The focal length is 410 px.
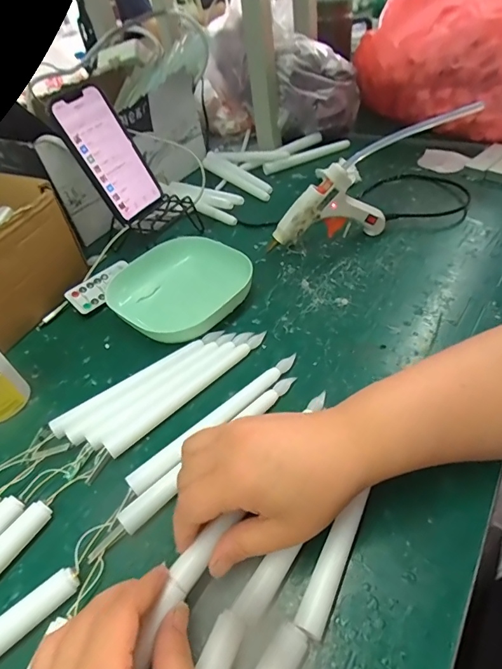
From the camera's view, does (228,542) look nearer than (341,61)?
Yes

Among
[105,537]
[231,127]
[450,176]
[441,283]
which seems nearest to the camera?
[105,537]

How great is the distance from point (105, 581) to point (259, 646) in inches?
4.31

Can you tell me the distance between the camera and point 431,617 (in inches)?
9.39

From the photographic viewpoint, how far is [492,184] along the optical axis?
1.792ft

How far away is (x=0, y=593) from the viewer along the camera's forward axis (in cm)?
28.0

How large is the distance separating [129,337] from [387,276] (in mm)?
284

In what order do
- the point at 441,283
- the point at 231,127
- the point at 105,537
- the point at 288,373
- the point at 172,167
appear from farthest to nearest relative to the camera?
the point at 231,127 → the point at 172,167 → the point at 441,283 → the point at 288,373 → the point at 105,537

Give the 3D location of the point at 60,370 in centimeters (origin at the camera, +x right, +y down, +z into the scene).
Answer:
(-19.3, 3.6, 42.0)

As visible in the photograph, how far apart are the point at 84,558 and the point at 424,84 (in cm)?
72.0

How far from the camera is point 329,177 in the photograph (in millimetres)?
445

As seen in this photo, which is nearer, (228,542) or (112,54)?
(228,542)

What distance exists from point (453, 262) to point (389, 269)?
0.069 m

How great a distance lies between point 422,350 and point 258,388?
15.3cm

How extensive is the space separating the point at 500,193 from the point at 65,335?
1.858ft

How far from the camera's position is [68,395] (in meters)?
0.394

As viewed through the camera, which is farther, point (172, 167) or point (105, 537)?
point (172, 167)

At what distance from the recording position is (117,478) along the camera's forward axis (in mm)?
325

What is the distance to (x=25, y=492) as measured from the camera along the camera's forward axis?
324 millimetres

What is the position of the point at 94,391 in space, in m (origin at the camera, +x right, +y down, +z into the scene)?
(-0.149, 0.055, 0.393)

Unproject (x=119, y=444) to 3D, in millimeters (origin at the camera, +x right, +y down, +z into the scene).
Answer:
(-107, 90, 336)

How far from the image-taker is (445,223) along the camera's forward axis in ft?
1.666

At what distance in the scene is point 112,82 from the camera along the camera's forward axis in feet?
2.355
